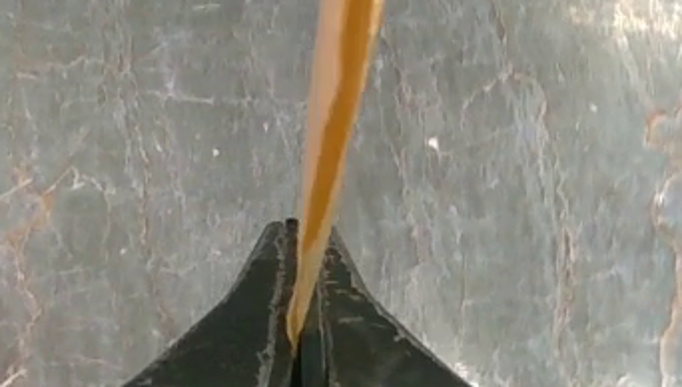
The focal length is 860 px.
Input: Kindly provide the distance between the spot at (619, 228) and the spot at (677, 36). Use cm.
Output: About 8 centimeters.
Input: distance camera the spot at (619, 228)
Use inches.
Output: Maybe 14 inches.
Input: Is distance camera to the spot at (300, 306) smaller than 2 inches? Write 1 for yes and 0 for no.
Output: 0
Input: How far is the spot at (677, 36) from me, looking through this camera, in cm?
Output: Maybe 35 centimeters.
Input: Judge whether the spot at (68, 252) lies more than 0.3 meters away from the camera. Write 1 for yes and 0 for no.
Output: 1
